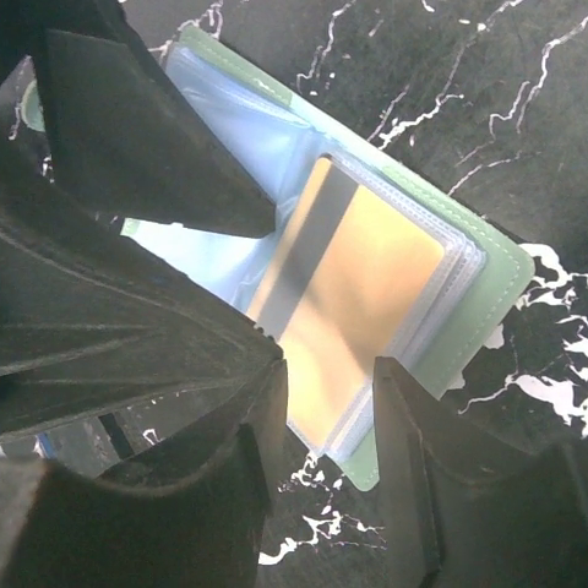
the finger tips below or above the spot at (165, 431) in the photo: Above.
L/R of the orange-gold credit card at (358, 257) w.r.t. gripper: Right.
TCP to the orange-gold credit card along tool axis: 0.036 m.
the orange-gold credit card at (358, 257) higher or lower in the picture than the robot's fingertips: Higher.
